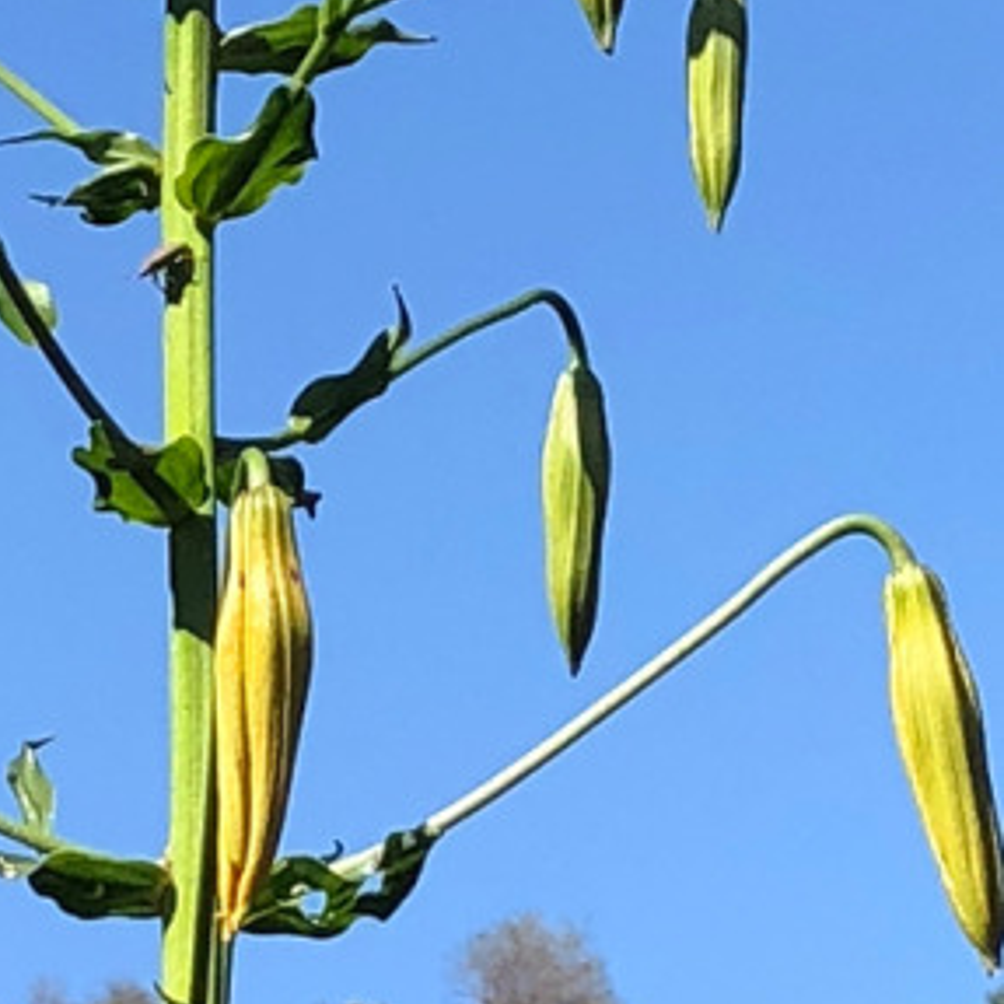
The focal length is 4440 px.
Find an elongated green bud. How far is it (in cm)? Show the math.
Position in the image: (257, 690)
Edge pixels: (236, 932), (271, 484)
Span in the image = sqrt((271 - 236)^2 + (932 - 484)^2) = 449 px
Physical span ≈ 7.9 cm
Depth = focal length * physical span / span in the image = 4440 * 7.9 / 449 = 78.1 cm
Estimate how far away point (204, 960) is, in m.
0.84
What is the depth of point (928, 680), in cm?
83.9
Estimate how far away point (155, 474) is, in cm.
85.9
